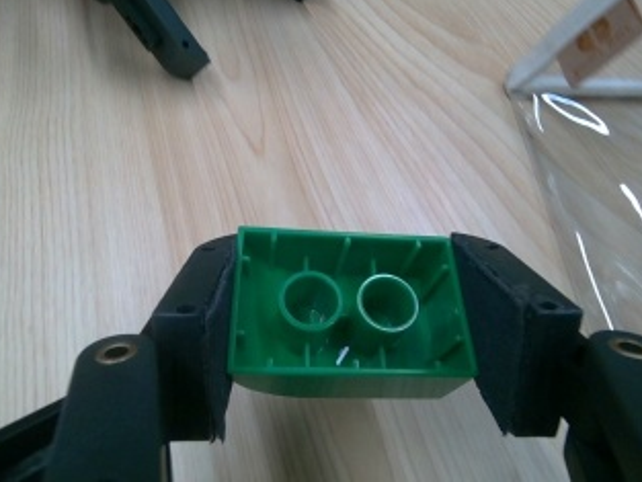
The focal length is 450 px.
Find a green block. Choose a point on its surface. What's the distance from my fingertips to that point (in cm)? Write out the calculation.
Where the fingertips would meet: pixel (344, 261), depth ≈ 11.2 cm
Green block: pixel (349, 329), depth ≈ 8.8 cm
Forward = object depth - fingertip depth = 8.8 - 11.2 = -2.4 cm
Right of the fingertips ≈ -0.1 cm
Down from the fingertips ≈ 1.2 cm
Distance = √(forward² + right² + down²) = √((-2.4)² + (-0.1)² + 1.2²) = 2.7 cm
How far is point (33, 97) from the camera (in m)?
0.192
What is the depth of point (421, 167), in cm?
17.9
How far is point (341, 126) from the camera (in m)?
0.190
